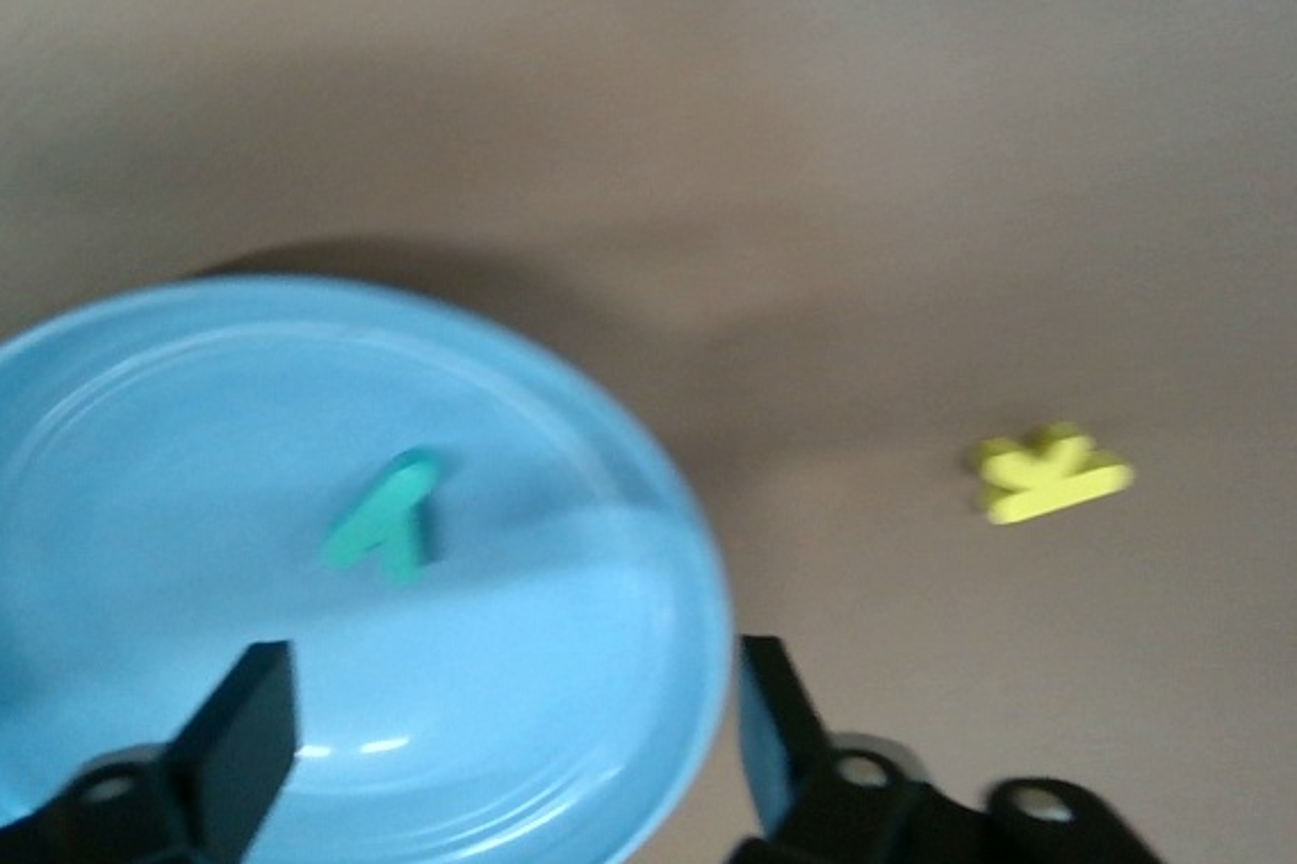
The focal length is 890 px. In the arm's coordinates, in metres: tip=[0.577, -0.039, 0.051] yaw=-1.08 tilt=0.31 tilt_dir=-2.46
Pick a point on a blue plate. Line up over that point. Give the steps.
Blue plate: at (112, 461)
Going straight down, the gripper lands at: (518, 509)
Offset right in the image ≈ -0.091 m
Offset up in the image ≈ 0.018 m
Image right, in the arm's axes = (cos(yaw), sin(yaw)) = (cos(-1.08), sin(-1.08)) = (0.471, -0.882)
Image up, in the arm's axes = (-sin(yaw), cos(yaw)) = (0.882, 0.471)
Move = offset right × image right + offset up × image up = -0.091 × (0.471, -0.882) + 0.018 × (0.882, 0.471) = (-0.027, 0.089) m
Goal = tip + move = (0.577, -0.039) + (-0.027, 0.089) = (0.550, 0.050) m
Length of the move = √((-0.027)² + 0.089²) = 0.093 m
Lined up already (within 0.02 m)? 0.093 ≥ 0.02, so no
